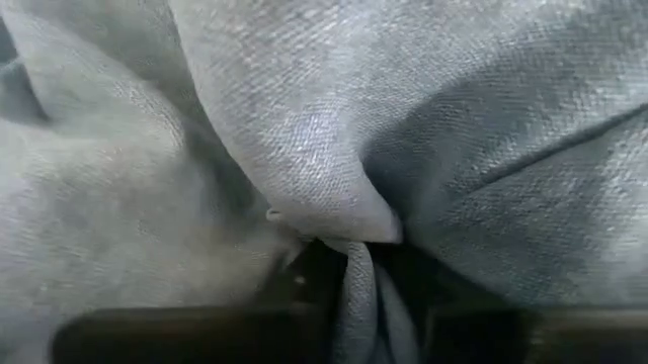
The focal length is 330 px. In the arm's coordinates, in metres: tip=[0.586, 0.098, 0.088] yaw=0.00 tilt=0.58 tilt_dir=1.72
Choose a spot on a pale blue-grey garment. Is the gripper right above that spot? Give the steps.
Pale blue-grey garment: pixel (356, 265)
Where the gripper would land: (362, 238)
Offset right in the image ≈ -0.001 m
Offset up in the image ≈ -0.008 m
Image right, in the arm's axes = (cos(yaw), sin(yaw)) = (cos(0.00), sin(0.00)) = (1.000, 0.000)
Image up, in the arm's axes = (-sin(yaw), cos(yaw)) = (0.000, 1.000)
Move = offset right × image right + offset up × image up = -0.001 × (1.000, 0.000) + (-0.008) × (0.000, 1.000) = (-0.001, -0.008) m
New position = tip + move = (0.586, 0.098) + (-0.001, -0.008) = (0.585, 0.090) m
Distance to move = √((-0.001)² + (-0.008)²) = 0.008 m
Lined up (within 0.02 m)? 0.008 < 0.02, so yes
